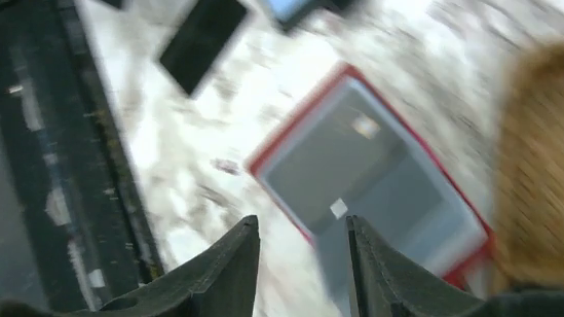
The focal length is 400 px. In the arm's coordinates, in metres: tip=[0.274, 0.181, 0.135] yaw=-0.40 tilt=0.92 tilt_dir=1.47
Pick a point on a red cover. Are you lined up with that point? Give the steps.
Red cover: pixel (260, 155)
Where the gripper would land if lowered straight down: (376, 203)
Error right in the image ≈ -0.088 m
Error up in the image ≈ 0.032 m
Image right, in the arm's axes = (cos(yaw), sin(yaw)) = (cos(-0.40), sin(-0.40)) = (0.921, -0.389)
Image up, in the arm's axes = (-sin(yaw), cos(yaw)) = (0.389, 0.921)
Move = error right × image right + error up × image up = -0.088 × (0.921, -0.389) + 0.032 × (0.389, 0.921) = (-0.069, 0.064) m
New position = tip + move = (0.274, 0.181) + (-0.069, 0.064) = (0.205, 0.245) m
Distance to move = √((-0.069)² + 0.064²) = 0.094 m
Lined up (within 0.02 m)? 0.094 ≥ 0.02, so no
